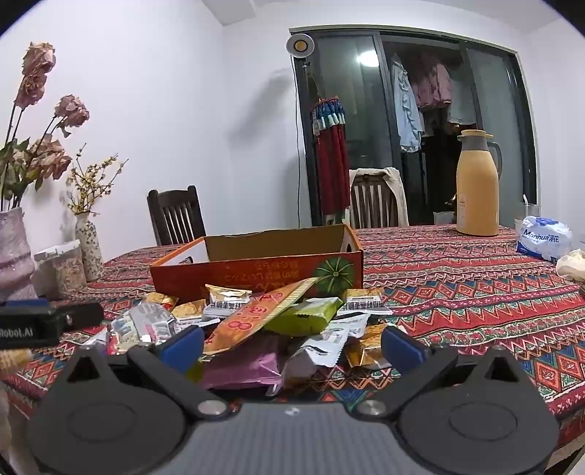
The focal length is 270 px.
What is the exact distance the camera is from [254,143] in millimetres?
1992

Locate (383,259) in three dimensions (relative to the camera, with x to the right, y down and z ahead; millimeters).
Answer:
(184, -9, 537)

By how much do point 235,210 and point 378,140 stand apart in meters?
1.313

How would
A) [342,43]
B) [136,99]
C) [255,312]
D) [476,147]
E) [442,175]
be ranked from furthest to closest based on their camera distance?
[442,175]
[342,43]
[136,99]
[476,147]
[255,312]

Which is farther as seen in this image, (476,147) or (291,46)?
(291,46)

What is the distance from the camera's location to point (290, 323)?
0.783ft

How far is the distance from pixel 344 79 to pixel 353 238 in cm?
215.0

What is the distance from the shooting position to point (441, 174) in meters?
3.258

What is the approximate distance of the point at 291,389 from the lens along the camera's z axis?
0.213 m

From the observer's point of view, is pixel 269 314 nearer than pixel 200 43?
Yes

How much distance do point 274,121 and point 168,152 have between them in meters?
1.067

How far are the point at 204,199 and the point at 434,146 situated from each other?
313.8 centimetres

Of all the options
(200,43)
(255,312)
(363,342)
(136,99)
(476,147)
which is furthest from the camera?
(200,43)

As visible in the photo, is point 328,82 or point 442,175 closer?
point 328,82

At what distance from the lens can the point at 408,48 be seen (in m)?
1.957

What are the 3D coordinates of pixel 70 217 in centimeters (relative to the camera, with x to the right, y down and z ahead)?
(-68.2, -14.2, 61.2)

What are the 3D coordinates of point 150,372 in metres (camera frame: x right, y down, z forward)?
(-0.041, 0.031, 0.066)

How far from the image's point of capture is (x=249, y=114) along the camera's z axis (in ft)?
6.318

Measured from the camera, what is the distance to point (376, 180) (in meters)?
1.720

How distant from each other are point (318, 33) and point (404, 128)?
1.210m

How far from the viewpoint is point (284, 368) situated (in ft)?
0.676

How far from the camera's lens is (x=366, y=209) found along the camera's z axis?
5.763ft

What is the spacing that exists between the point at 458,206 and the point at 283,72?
6.172ft
